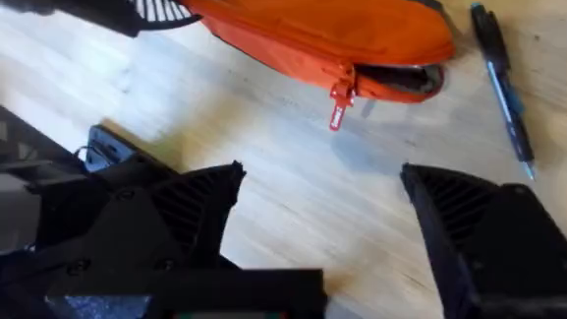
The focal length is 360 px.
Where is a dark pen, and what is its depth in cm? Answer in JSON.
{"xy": [501, 74], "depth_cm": 28.3}
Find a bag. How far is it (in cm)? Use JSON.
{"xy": [314, 25], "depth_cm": 25.0}
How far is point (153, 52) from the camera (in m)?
0.424
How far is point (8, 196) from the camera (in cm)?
29.0
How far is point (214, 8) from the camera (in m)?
0.266
